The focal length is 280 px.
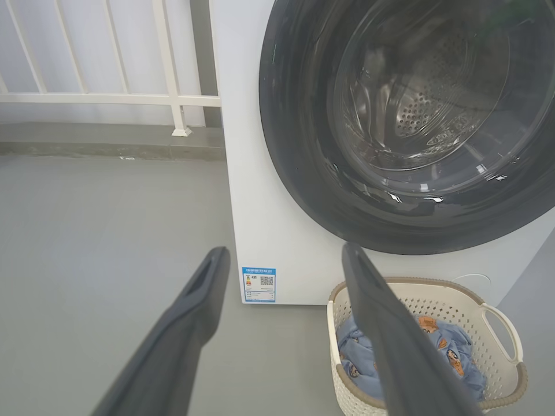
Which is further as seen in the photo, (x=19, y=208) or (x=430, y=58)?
(x=19, y=208)

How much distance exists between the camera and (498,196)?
1.321ft

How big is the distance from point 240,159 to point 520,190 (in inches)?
16.10

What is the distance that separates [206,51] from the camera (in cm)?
100.4

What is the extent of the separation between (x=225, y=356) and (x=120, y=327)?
0.220 meters

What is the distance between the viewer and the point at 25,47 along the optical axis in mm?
971

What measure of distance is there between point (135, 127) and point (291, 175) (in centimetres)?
109.7

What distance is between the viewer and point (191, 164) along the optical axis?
46.08 inches

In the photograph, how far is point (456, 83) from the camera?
394 millimetres

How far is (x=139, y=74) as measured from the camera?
3.526ft

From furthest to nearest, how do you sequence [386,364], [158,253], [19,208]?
[19,208]
[158,253]
[386,364]

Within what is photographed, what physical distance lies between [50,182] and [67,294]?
22.93 inches

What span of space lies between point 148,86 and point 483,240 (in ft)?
3.844

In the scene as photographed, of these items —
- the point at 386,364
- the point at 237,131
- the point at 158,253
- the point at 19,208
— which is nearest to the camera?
the point at 386,364

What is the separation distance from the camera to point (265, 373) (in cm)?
51.5

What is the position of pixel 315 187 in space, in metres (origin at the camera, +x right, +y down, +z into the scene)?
(0.055, -0.029, 0.414)

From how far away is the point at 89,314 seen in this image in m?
0.606

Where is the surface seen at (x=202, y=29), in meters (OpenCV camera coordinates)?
(-0.254, -0.606, 0.972)

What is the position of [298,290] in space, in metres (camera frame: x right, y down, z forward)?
(0.043, 0.168, 0.581)

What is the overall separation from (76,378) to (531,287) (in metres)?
0.998

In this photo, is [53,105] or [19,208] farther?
[53,105]

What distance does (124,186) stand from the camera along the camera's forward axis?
40.02 inches

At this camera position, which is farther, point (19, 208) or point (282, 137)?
point (19, 208)
